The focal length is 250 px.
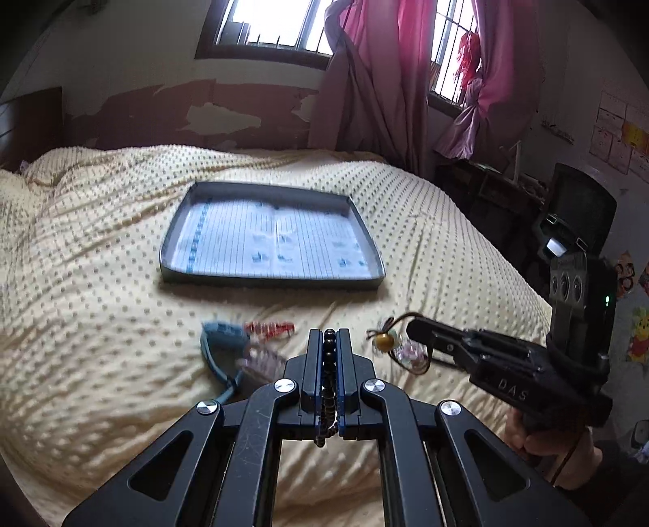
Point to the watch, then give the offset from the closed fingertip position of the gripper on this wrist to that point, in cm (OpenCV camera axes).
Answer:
(221, 345), offset (-11.0, 4.1, 10.8)

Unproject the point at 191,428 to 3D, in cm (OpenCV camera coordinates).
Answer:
(-3.8, 4.3, 5.2)

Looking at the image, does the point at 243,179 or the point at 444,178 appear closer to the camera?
the point at 243,179

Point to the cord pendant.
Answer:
[385, 341]

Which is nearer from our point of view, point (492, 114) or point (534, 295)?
point (534, 295)

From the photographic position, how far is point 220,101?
0.882 m

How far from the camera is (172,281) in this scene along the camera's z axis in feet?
0.988

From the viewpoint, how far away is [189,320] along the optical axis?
26.4cm

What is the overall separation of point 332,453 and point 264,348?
126mm

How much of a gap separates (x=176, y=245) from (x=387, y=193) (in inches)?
20.17

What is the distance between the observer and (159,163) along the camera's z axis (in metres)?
0.482

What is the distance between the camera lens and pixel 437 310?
0.373 meters

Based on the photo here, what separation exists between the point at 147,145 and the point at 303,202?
1.050 metres

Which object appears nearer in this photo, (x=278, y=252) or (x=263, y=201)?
(x=278, y=252)

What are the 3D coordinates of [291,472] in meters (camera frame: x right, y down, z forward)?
(-0.032, 0.185, 0.175)

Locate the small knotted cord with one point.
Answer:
(270, 327)

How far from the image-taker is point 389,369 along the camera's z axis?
27.9 centimetres

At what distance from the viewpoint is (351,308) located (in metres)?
0.357

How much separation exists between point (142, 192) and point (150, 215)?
0.088 meters

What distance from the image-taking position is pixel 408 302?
38.3 cm
